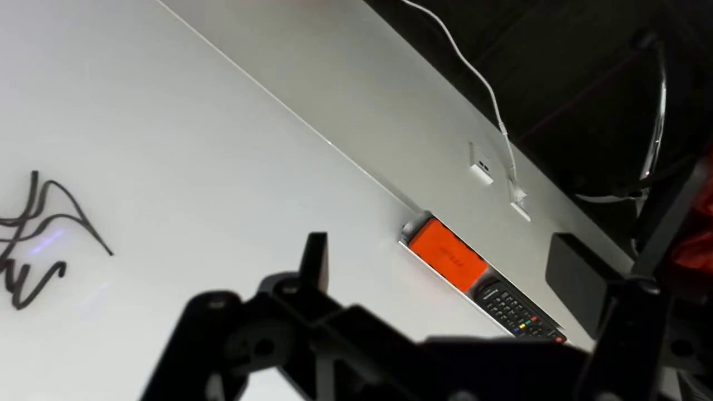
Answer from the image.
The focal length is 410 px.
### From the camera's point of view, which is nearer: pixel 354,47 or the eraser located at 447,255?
the eraser located at 447,255

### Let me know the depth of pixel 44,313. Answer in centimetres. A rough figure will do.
27 centimetres

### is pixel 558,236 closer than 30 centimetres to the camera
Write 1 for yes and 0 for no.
1

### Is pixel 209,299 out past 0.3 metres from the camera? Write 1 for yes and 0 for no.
0

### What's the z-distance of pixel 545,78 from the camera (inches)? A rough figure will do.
53 inches

